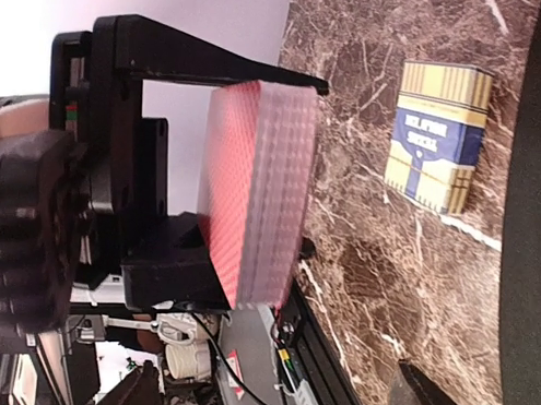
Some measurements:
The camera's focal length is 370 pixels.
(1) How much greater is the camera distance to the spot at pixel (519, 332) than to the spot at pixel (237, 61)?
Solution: Close to 4.3 centimeters.
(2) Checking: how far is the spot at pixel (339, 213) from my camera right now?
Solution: It's roughly 36.0 centimeters from the lens.
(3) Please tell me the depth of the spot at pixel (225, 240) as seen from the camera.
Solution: I'd say 11.6 centimeters.
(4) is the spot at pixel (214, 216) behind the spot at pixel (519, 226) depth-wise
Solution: nope
